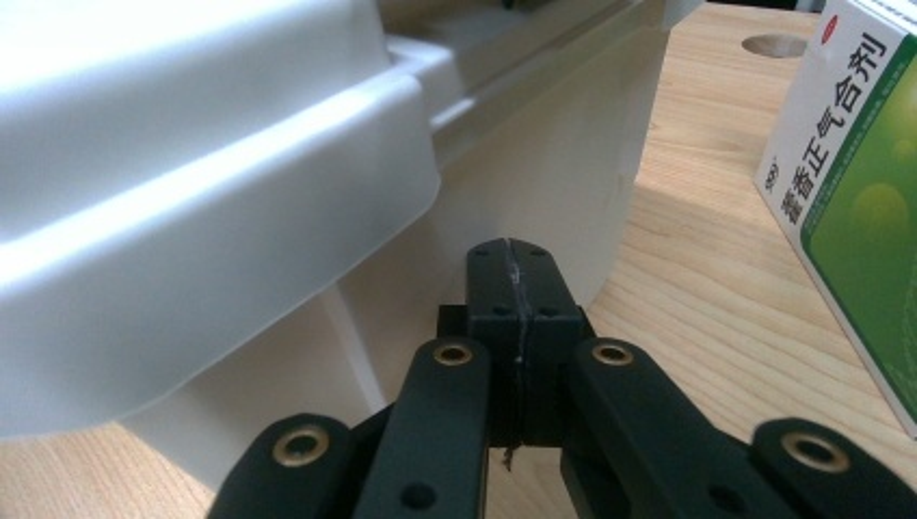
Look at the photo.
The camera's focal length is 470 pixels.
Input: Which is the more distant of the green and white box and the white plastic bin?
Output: As for the green and white box and the white plastic bin, the farther away is the green and white box.
